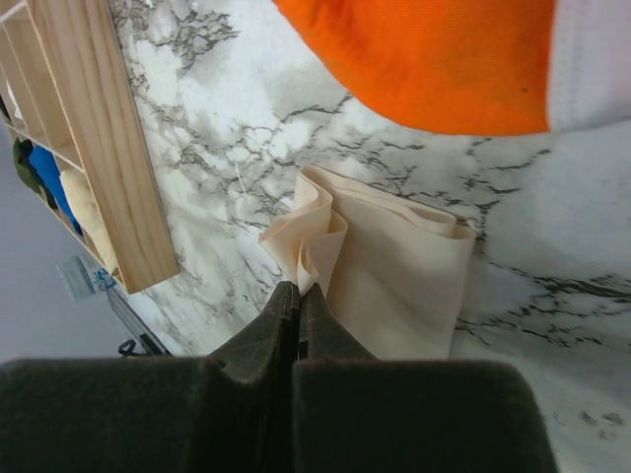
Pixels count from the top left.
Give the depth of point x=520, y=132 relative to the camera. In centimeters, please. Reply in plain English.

The range from the camera to point x=520, y=132 is 9.5 cm.

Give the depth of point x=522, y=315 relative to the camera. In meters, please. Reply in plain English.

Along the camera's viewing axis, point x=522, y=315 is 0.122 m out.

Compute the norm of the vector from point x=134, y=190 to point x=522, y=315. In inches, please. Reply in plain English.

Straight-line distance, point x=134, y=190 to point x=522, y=315: 11.7 in.

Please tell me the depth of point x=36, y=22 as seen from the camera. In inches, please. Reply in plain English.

The range from the camera to point x=36, y=22 is 9.6 in.

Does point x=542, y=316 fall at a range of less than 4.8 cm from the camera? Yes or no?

No

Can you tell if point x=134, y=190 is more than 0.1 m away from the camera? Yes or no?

Yes

